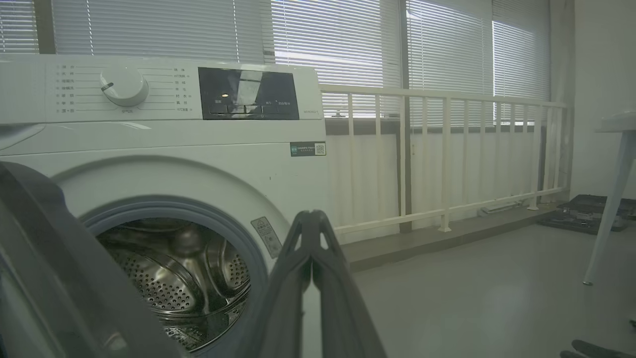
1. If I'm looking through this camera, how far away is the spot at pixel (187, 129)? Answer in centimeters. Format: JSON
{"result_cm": 34.7}
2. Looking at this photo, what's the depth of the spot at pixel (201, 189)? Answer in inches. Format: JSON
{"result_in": 14.3}
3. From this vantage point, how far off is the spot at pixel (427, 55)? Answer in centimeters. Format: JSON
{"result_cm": 139.2}
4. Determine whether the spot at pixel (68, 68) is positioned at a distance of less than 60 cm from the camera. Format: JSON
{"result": true}
